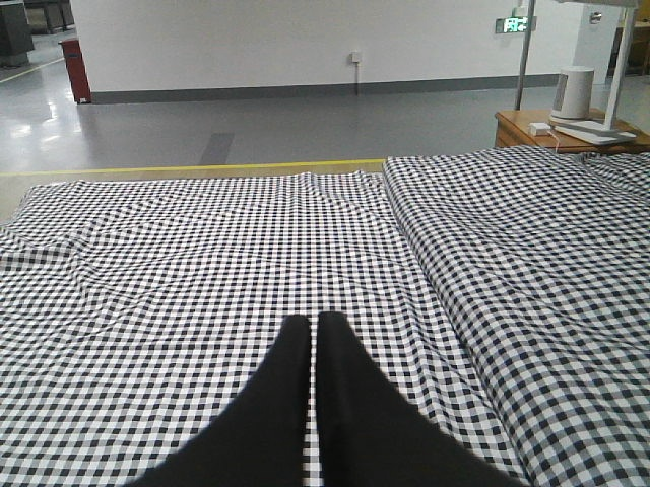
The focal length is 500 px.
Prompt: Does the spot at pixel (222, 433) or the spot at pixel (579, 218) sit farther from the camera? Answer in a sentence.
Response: Looking at the spot at pixel (222, 433) and the spot at pixel (579, 218), the one further back is the spot at pixel (579, 218).

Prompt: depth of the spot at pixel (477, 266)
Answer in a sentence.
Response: The camera is separated from the spot at pixel (477, 266) by 868 mm.

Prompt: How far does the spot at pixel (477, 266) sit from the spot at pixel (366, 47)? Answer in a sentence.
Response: The actual distance between the spot at pixel (366, 47) and the spot at pixel (477, 266) is close to 4032 mm.

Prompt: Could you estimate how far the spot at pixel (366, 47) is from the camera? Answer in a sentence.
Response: Seen from the camera, the spot at pixel (366, 47) lies at a depth of 4538 mm.

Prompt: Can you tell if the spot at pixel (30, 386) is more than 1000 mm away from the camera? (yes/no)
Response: no

